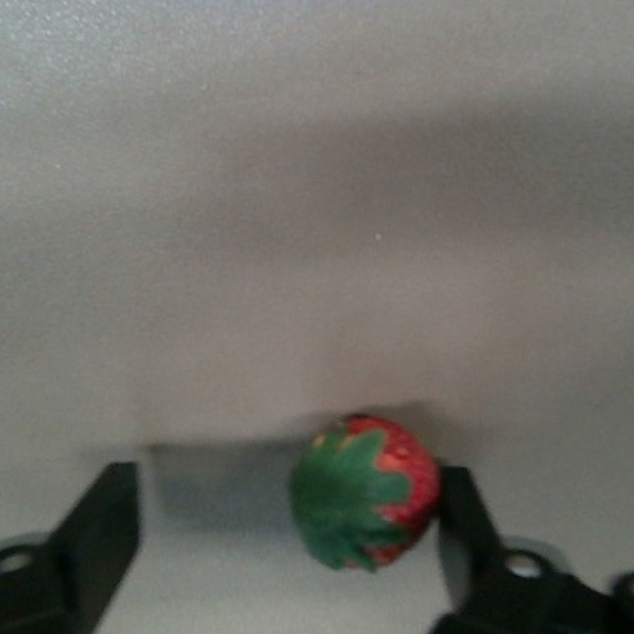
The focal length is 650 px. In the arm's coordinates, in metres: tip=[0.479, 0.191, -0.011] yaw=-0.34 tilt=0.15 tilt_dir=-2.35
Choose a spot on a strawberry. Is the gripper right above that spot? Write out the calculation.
Strawberry: pixel (362, 488)
Where the gripper would land: (293, 491)
Offset right in the image ≈ 0.018 m
Offset up in the image ≈ 0.019 m
Image right, in the arm's axes = (cos(yaw), sin(yaw)) = (cos(-0.34), sin(-0.34)) = (0.943, -0.333)
Image up, in the arm's axes = (-sin(yaw), cos(yaw)) = (0.333, 0.943)
Move = offset right × image right + offset up × image up = 0.018 × (0.943, -0.333) + 0.019 × (0.333, 0.943) = (0.023, 0.012) m
Goal = tip + move = (0.479, 0.191) + (0.023, 0.012) = (0.502, 0.203) m
Length of the move = √(0.023² + 0.012²) = 0.026 m
Lined up (within 0.02 m)? 0.026 ≥ 0.02, so no
